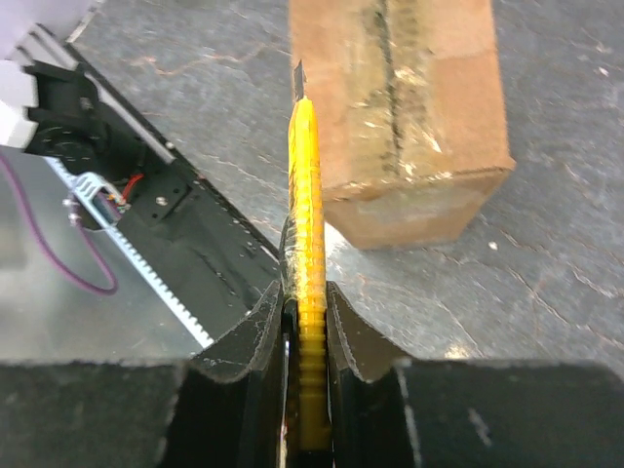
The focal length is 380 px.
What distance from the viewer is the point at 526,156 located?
376 millimetres

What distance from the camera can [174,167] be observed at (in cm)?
47.6

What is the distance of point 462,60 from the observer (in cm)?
18.7

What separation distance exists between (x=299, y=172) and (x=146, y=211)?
1.297ft

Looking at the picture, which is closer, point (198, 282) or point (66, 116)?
point (66, 116)

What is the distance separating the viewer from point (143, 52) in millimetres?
527

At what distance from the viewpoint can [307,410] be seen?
0.096 metres

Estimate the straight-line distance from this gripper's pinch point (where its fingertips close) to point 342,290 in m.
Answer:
0.255

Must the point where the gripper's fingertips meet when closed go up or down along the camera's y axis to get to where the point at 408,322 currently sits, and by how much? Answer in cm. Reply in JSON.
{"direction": "down", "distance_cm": 6.6}

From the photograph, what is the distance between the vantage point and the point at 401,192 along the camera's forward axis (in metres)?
0.191

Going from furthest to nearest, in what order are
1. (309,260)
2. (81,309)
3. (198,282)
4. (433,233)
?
1. (81,309)
2. (198,282)
3. (433,233)
4. (309,260)

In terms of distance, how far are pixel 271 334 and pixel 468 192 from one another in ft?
0.498

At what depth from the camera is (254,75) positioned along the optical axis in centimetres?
47.4

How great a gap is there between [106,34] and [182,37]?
0.434 ft

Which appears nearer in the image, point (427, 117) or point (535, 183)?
point (427, 117)

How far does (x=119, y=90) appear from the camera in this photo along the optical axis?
526mm

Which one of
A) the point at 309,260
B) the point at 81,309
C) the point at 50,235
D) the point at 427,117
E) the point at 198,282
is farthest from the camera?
the point at 50,235

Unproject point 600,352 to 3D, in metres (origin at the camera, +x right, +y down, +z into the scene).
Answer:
(0.255, 0.103, 0.331)

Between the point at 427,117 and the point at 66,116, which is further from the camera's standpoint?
the point at 66,116

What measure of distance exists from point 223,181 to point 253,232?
0.249ft

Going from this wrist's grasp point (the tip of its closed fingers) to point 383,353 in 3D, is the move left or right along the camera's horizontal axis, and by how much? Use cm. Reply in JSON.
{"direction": "right", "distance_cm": 1.7}

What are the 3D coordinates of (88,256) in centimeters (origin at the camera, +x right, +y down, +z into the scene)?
(-28.6, 2.8, 48.7)

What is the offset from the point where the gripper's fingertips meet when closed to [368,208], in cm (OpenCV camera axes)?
(3.4, -3.6, 6.6)

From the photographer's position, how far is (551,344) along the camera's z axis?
342 millimetres

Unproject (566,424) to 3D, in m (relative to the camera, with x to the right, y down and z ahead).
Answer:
(0.021, 0.015, 0.031)

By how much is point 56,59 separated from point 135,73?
0.153 metres

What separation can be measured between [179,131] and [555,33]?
0.438 metres
